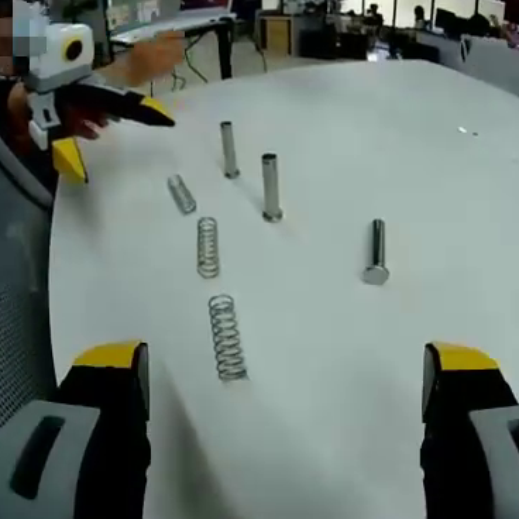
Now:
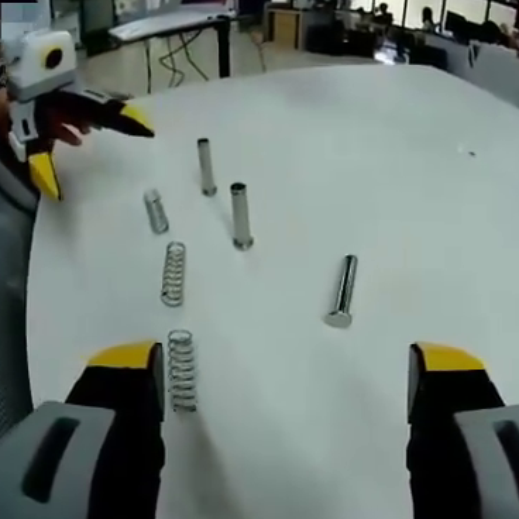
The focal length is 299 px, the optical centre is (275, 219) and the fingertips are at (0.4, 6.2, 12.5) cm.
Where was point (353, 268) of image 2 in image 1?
[382, 230]
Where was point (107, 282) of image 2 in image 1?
[137, 262]
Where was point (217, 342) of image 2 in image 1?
[257, 308]
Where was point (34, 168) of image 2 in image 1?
[58, 152]
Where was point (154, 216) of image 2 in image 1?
[180, 198]
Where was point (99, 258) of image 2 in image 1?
[126, 241]
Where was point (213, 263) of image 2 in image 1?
[245, 235]
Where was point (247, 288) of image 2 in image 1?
[281, 255]
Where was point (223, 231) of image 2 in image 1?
[251, 207]
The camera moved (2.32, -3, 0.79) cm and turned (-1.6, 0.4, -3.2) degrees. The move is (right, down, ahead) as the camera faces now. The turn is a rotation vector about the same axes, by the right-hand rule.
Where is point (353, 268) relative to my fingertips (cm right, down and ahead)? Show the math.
Same point in image 1: (382, 230)
Lens distortion: small
Corrected for the turn = (382, 230) rotated by (1.6, -0.4, 3.2) degrees = (379, 228)
Disparity in y = 228 − 268 = -40 px
Pixels from centre = 228 − 219 = 9 px
Depth = (focal length × move down − pixels from centre × move ahead) ÷ disparity = (299 × (-3) − 9 × 0.79) ÷ (-40) = (-897 − 7.11) ÷ (-40) = -904.11 ÷ (-40) = 22.6 cm
Right of the camera ≈ 6.1 cm
Down from the camera ≈ 3.9 cm
Offset = (right, down, depth) − fingertips = (6.1, 3.9, 22.6) − (0.4, 6.2, 12.5) = (5.7, -2.3, 10.1) cm
Between the fingers? no
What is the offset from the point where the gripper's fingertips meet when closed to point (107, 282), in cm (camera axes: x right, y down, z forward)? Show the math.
Same point in image 1: (137, 262)
Lens distortion: too large to triangulate
Estimated depth ≈ 21.4 cm
Right of the camera ≈ -13.7 cm
Down from the camera ≈ 5.2 cm
Offset = (right, down, depth) − fingertips = (-13.7, 5.2, 21.4) − (0.4, 6.2, 12.5) = (-14.1, -1.0, 8.9) cm
Between the fingers? no
